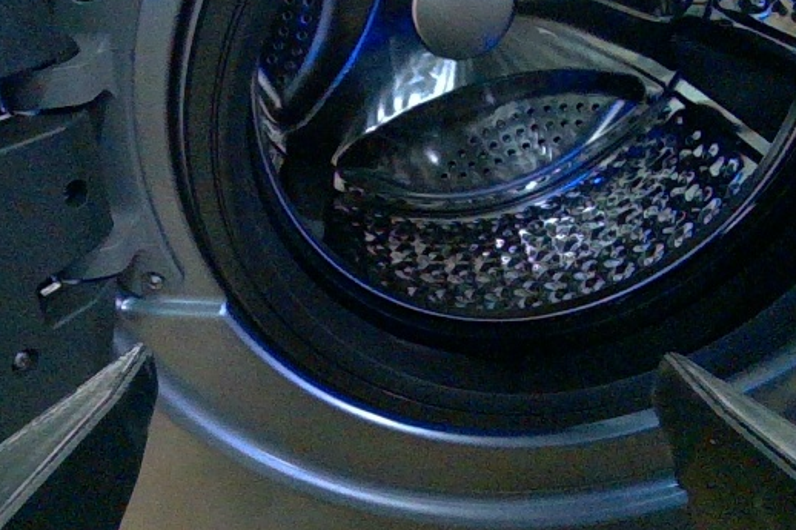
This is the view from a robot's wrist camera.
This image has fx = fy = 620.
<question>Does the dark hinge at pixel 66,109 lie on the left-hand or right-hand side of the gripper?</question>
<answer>Left</answer>
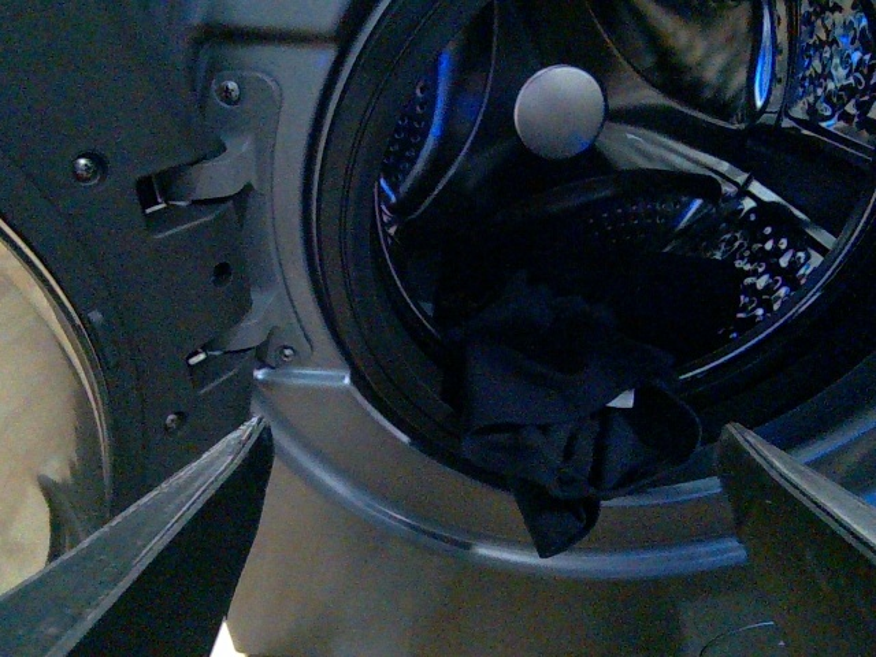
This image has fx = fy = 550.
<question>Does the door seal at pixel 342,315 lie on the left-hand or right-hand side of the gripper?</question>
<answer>Left</answer>
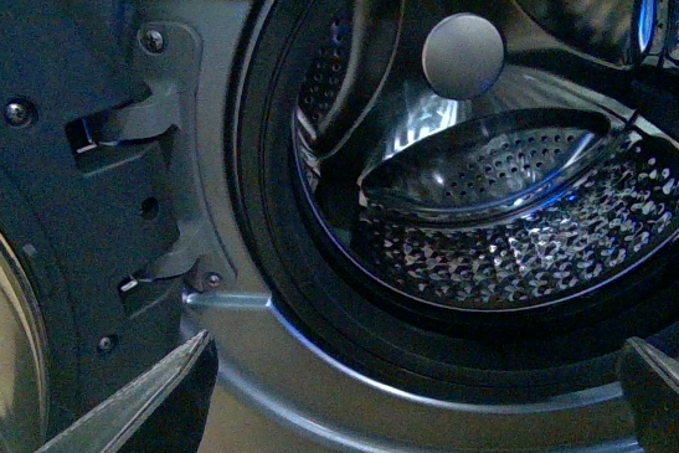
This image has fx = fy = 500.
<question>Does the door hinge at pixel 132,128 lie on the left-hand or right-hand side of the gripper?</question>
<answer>Left</answer>
